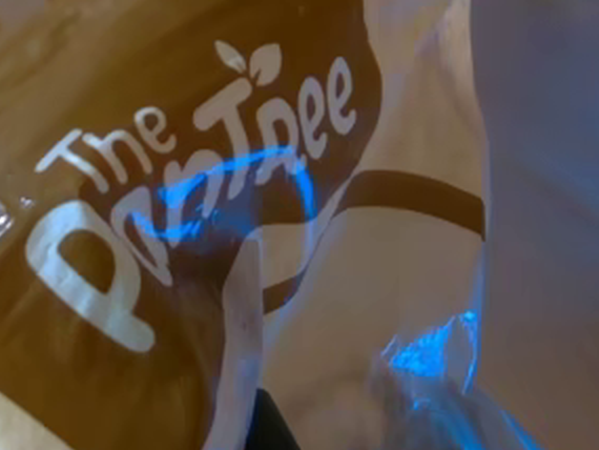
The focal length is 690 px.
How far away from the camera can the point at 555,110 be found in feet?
0.641

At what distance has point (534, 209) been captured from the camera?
0.221 metres

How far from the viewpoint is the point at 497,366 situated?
0.274m

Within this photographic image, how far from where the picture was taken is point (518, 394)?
0.927 feet

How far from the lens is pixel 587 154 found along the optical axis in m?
0.204

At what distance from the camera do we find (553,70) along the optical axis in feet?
0.613

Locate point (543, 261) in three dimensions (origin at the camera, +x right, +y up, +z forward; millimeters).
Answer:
(76, -11, 235)

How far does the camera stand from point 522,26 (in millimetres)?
179

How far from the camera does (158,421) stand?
6.7 cm

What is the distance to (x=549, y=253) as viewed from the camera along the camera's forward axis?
232mm
